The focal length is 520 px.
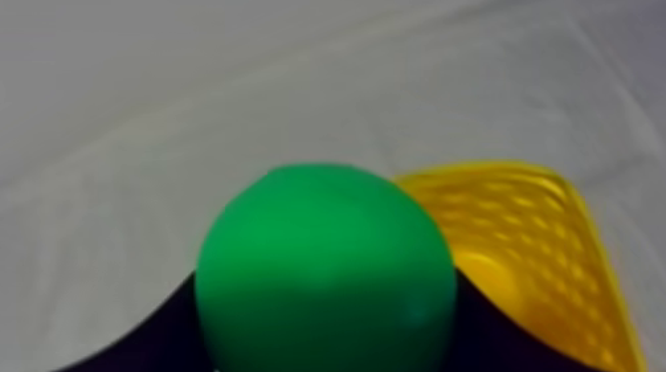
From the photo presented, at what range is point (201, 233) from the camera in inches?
16.40

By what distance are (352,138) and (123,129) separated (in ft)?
0.75

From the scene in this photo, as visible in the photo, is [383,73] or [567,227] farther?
[383,73]

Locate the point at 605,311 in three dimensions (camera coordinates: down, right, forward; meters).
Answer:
(0.073, 0.156, 0.260)

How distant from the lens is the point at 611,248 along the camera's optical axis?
1.183 ft

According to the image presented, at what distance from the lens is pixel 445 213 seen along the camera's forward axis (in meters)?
0.33

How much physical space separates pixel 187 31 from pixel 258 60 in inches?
3.22

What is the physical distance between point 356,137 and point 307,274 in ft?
1.15

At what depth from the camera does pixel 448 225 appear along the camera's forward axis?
345 mm

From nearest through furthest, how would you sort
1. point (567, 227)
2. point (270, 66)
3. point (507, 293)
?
point (567, 227), point (507, 293), point (270, 66)

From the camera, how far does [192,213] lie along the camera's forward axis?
1.402 ft

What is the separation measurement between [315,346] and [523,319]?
11.39 inches

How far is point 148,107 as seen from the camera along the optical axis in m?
0.49

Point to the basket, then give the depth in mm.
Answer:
(548, 252), 312 mm

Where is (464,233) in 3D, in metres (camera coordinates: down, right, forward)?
(0.033, 0.091, 0.351)

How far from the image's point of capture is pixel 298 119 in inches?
18.08

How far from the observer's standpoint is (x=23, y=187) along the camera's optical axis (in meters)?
0.47

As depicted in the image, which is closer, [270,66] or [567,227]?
[567,227]
